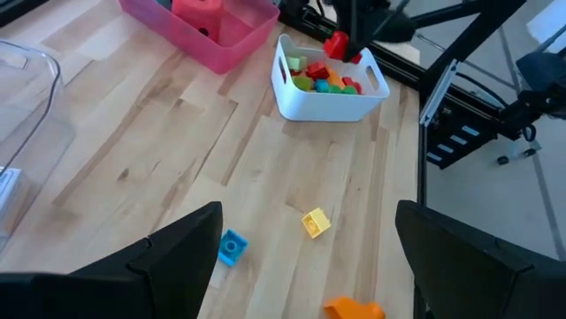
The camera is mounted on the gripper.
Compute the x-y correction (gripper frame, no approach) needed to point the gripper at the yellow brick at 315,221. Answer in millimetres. 30 millimetres to the right, 158 millimetres down
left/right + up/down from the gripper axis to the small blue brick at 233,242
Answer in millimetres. 77 millimetres to the left, 161 millimetres down
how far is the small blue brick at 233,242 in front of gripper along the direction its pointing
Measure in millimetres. 206 millimetres
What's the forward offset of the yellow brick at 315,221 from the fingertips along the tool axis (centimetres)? 25.1 centimetres
